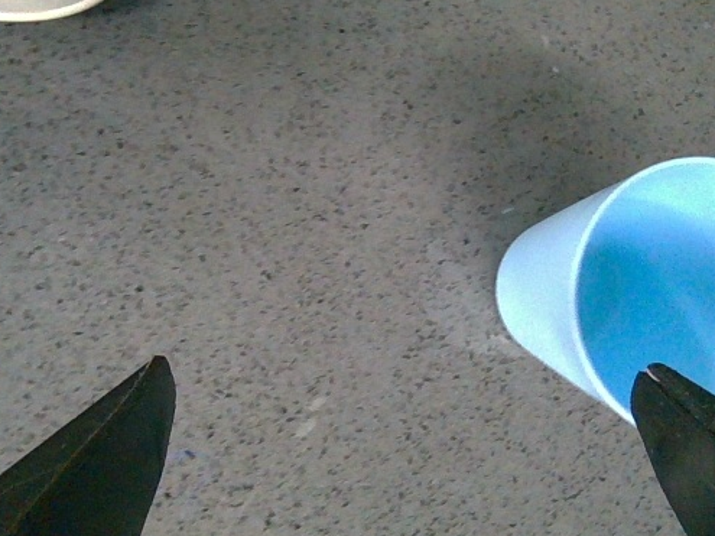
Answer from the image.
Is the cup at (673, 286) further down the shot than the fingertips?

no

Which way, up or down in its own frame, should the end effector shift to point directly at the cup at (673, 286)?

down

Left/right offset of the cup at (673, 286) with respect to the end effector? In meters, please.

right: 0.109 meters

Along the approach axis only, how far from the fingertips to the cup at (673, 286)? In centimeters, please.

9.6 centimeters

